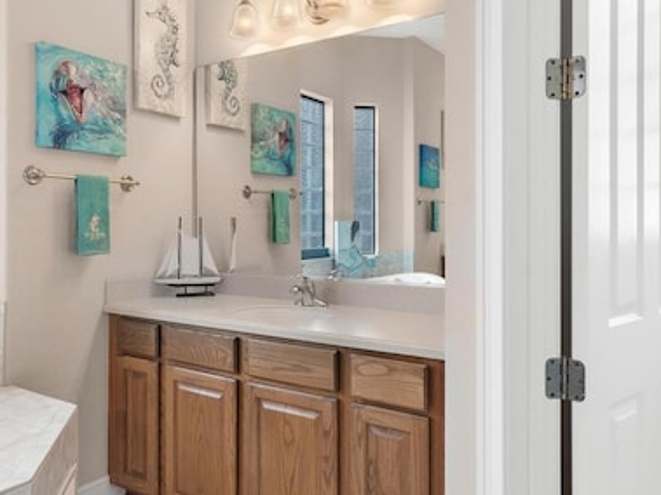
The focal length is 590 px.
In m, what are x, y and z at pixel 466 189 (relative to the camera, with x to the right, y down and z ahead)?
(0.30, -0.13, 1.34)

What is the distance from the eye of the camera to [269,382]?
206 centimetres

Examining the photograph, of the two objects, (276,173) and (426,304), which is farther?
(276,173)

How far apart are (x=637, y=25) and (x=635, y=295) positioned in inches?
25.3

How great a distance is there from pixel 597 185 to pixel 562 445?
57 cm

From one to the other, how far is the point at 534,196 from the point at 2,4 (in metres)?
2.07

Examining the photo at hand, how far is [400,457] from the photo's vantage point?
1754 millimetres

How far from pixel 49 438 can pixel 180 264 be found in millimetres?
1229

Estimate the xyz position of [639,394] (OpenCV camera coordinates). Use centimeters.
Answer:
(74, 35, 146)

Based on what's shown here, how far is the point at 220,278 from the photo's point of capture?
9.56ft

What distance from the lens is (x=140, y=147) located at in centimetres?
270

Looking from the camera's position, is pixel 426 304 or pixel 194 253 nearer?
pixel 426 304

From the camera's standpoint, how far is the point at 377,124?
2.51 meters

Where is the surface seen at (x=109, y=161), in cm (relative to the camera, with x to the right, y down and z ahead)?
(-99, -39, 256)

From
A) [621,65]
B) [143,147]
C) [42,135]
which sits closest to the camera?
[621,65]

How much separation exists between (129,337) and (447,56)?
1799mm

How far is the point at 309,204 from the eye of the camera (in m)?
2.70

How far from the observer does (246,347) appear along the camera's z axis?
83.2 inches

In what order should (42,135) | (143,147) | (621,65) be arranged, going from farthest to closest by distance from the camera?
1. (143,147)
2. (42,135)
3. (621,65)

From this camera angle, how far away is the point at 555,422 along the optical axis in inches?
51.4

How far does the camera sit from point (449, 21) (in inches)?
53.9

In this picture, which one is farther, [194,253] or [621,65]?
[194,253]

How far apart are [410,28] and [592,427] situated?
1.69 m
